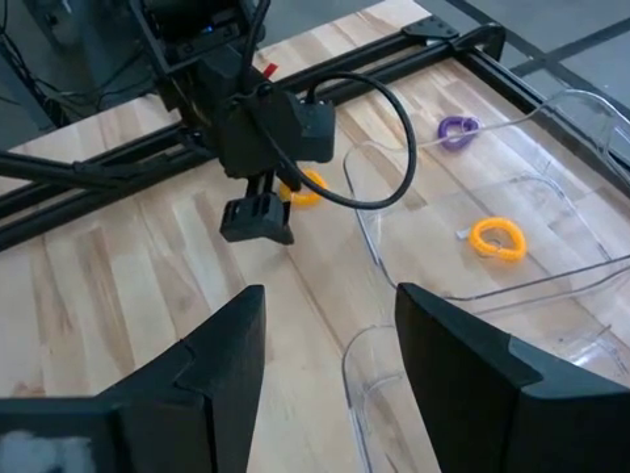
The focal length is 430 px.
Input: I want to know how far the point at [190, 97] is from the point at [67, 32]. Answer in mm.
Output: 2740
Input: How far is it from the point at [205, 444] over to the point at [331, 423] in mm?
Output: 338
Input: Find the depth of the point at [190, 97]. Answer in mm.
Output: 338
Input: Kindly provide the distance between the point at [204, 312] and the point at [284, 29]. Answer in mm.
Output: 2194
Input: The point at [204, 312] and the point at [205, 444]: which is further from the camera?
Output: point at [204, 312]
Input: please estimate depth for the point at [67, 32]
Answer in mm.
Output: 2443
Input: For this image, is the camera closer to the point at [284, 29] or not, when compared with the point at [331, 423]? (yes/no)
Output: No
